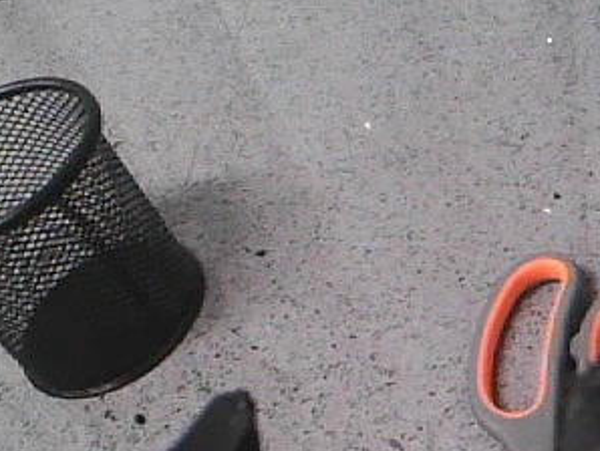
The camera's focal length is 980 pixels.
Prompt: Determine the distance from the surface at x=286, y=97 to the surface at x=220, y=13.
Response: Around 4.3 inches, point to point.

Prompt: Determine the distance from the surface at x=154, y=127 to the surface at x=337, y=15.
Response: Around 4.6 inches, point to point.

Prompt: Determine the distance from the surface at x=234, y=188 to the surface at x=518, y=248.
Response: Around 5.9 inches, point to point.

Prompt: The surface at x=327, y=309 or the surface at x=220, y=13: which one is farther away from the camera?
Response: The more distant is the surface at x=220, y=13.

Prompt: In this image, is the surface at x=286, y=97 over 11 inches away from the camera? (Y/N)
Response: Y.

